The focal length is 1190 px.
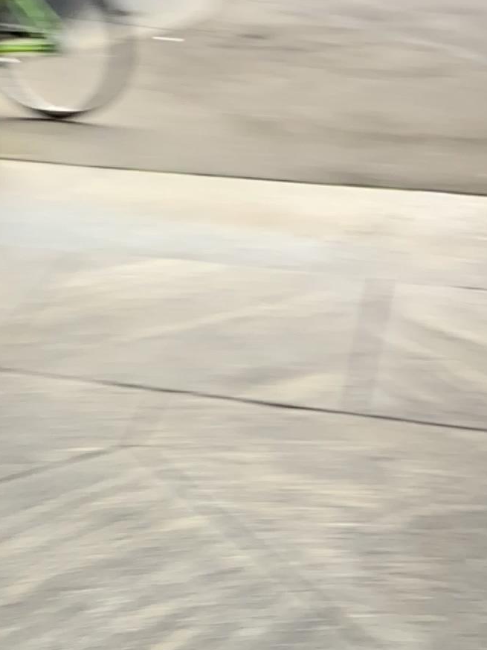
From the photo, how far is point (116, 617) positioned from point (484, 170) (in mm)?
3153

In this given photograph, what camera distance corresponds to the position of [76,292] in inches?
143

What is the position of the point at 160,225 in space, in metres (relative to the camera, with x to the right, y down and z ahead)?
(-0.29, -0.35, 4.25)

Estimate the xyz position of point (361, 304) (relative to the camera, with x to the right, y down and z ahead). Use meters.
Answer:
(0.35, -0.06, 3.64)

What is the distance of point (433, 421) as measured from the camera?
9.78 ft

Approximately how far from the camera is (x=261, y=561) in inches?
95.2

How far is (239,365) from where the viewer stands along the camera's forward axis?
322cm

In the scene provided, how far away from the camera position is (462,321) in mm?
3549

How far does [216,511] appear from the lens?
102 inches

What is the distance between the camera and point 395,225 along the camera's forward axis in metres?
4.33

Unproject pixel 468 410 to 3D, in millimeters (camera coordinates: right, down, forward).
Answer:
(555, 213, 3042)

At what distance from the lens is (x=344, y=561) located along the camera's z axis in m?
2.43

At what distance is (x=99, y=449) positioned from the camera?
2.79 m
